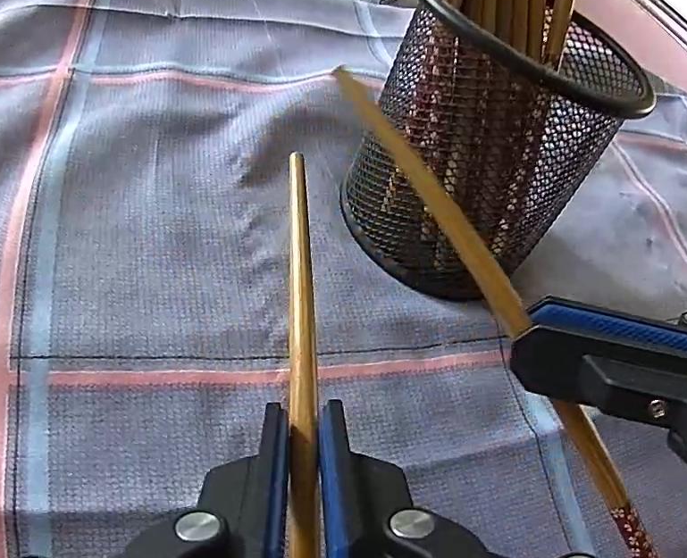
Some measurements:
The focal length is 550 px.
Q: Which of pixel <658, 230> and pixel <501, 415> is at the front, depth-wise?
1) pixel <658, 230>
2) pixel <501, 415>
A: 2
Q: Pixel <236, 189> is it farther from camera than pixel <323, 443>?
1) No
2) Yes
A: 2
Q: In this picture, how far from the camera is pixel <481, 116>?
1) 0.235 meters
2) 0.150 meters
A: 2
Q: How far is pixel <359, 380> from where the picture was taken?
1) 0.169 meters
2) 0.095 meters
3) 0.302 meters
4) 0.539 meters
A: 1
